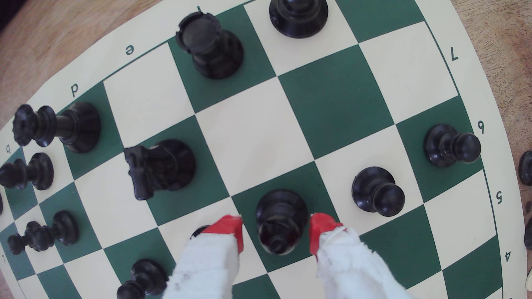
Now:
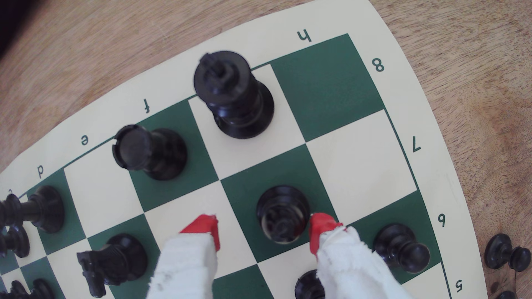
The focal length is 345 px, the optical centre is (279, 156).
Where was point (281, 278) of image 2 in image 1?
[337, 177]
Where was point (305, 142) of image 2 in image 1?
[358, 43]
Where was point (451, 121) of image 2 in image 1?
[481, 39]
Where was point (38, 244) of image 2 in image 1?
[65, 169]
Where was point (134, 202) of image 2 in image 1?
[184, 103]
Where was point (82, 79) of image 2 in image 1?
out of view
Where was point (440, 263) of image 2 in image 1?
[482, 170]
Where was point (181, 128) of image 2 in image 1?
[237, 31]
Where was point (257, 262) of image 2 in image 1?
[314, 159]
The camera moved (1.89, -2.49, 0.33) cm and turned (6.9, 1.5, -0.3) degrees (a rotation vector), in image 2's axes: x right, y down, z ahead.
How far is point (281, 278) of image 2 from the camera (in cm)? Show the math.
Same point in image 1: (337, 177)
Lens distortion: too large to triangulate
Estimated depth ≈ 13.1 cm
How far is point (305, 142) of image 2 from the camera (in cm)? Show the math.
Same point in image 1: (358, 43)
Lens distortion: too large to triangulate
Estimated depth ≈ 13.4 cm
